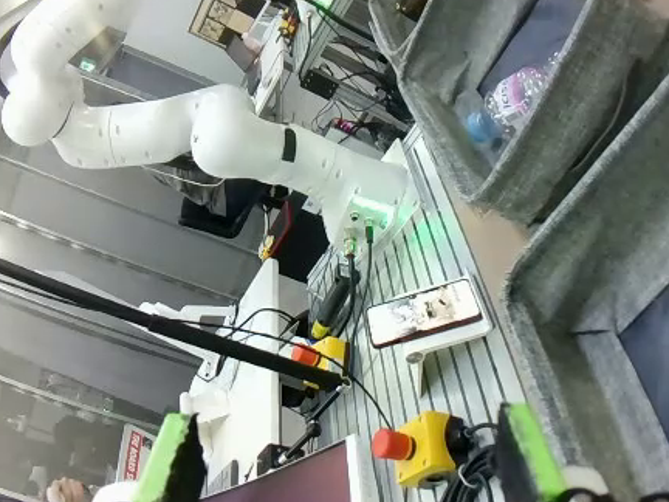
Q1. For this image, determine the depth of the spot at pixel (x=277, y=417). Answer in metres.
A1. 0.957 m

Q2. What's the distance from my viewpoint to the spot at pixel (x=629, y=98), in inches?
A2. 14.5 in

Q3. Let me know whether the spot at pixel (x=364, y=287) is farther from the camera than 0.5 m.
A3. yes

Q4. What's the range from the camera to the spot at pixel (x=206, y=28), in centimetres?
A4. 285.9 cm

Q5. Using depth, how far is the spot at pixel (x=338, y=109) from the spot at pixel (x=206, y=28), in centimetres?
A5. 97.4 cm

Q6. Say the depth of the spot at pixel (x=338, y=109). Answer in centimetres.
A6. 253.3 cm

